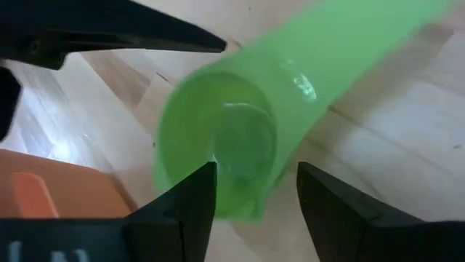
gripper axis vs the bowl at (x=240, y=138): inside 1in? Answer yes or no. yes
If we only count the gripper's forward direction, how far is the bowl at (x=240, y=138) from the fingertips? Give it in inches. Digits only. 0.9
